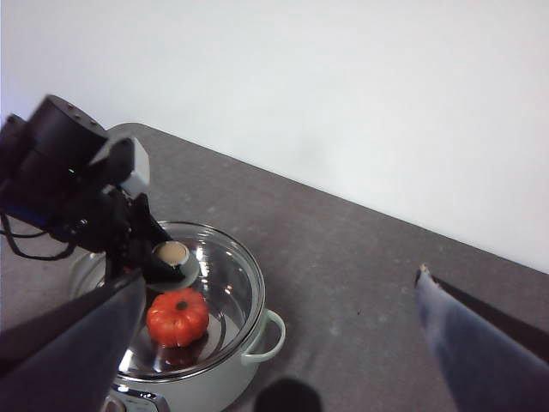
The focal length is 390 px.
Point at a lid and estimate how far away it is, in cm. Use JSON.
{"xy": [232, 275], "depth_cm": 56.6}
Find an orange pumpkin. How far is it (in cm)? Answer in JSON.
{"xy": [177, 315], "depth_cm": 50.3}
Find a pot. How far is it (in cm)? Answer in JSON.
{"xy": [214, 386], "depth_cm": 44.3}
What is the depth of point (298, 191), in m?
0.906
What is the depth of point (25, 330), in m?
0.085
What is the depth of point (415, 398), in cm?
55.1
